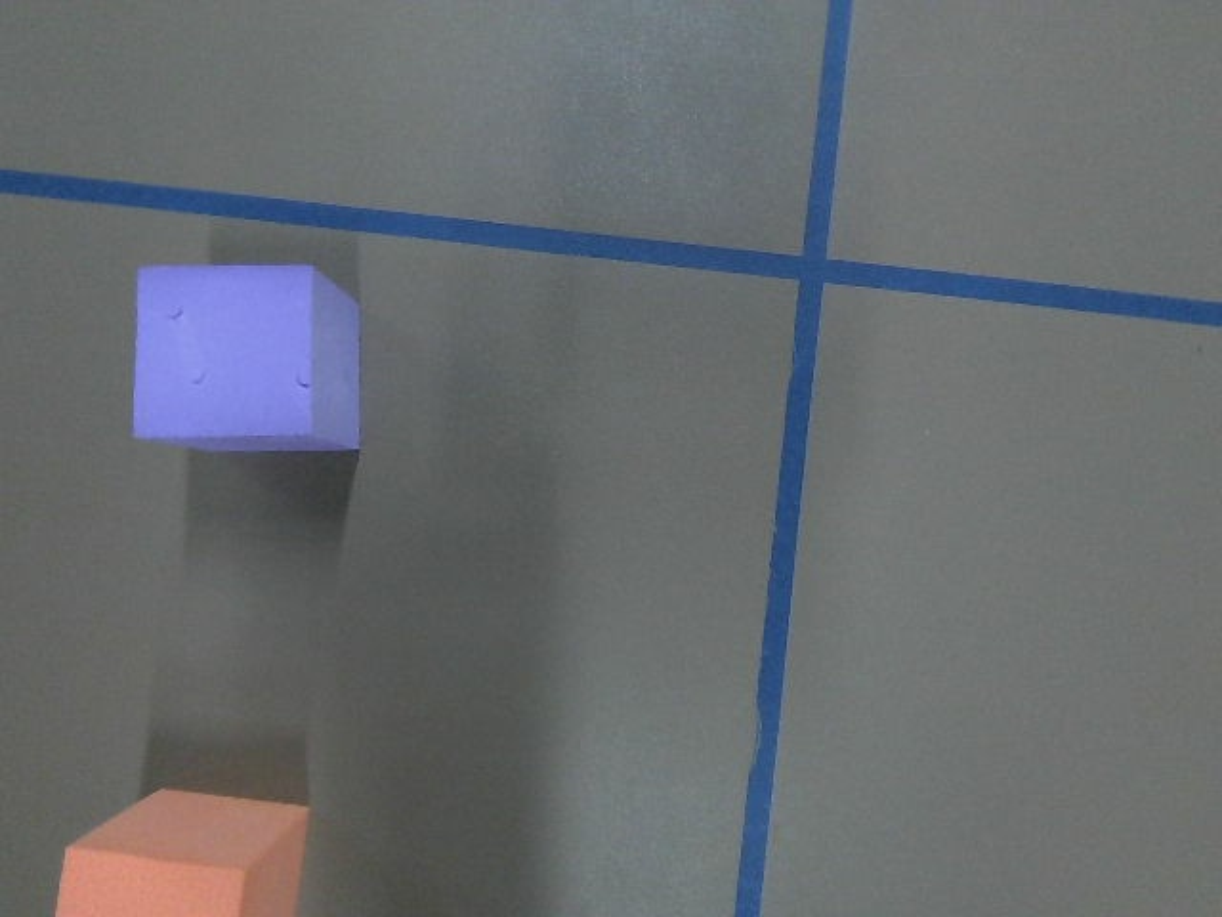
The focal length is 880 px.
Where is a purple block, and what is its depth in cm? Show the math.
Pixel: (249, 348)
Endpoints: (136, 358), (358, 358)
Size in the image = 358 − 136 = 222 px
Physical size ≈ 7.9 cm
Depth = focal length × physical size ÷ size in the image = 880 × 7.9 ÷ 222 = 31.3 cm
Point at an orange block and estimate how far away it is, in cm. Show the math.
Pixel: (184, 854)
Endpoints: (65, 853), (302, 853)
Size in the image = 302 − 65 = 237 px
Physical size ≈ 8.4 cm
Depth = focal length × physical size ÷ size in the image = 880 × 8.4 ÷ 237 = 31.2 cm
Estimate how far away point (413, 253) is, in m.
0.369
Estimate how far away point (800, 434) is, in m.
0.366
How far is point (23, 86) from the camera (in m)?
0.372
